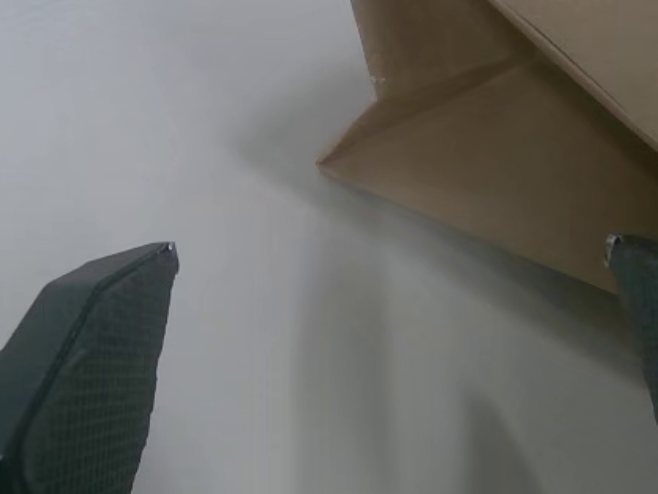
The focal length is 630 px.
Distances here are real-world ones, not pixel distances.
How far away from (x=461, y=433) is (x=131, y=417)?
2.85 inches

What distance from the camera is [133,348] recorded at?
0.082 metres

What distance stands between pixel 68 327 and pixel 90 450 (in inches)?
0.54

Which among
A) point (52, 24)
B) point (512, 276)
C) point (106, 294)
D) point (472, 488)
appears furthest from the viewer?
point (52, 24)

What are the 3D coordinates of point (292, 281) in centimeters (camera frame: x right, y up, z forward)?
(-0.9, -0.9, 16.1)

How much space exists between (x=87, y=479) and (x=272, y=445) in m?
0.067

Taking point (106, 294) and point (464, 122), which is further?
point (464, 122)

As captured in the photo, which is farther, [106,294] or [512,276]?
[512,276]

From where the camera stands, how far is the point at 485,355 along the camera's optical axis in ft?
0.455

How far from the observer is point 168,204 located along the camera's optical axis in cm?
18.5

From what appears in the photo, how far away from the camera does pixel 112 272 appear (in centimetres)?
8.0

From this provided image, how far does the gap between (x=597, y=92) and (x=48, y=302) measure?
0.292 feet

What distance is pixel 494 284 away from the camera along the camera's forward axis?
0.151 metres

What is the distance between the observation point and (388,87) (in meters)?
0.159

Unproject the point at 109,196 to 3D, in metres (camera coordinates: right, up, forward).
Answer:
(-0.067, 0.016, 0.190)

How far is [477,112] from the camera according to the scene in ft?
0.533

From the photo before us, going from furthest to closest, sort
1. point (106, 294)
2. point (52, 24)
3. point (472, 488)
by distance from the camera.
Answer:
point (52, 24)
point (472, 488)
point (106, 294)

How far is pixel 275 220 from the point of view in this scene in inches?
6.94

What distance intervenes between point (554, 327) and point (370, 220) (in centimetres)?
5.7

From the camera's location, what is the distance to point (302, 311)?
0.154m

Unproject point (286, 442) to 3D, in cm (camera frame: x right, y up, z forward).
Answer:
(-0.9, -4.0, 13.1)

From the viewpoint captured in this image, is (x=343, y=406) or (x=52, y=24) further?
(x=52, y=24)

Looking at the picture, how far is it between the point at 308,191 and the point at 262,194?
14mm
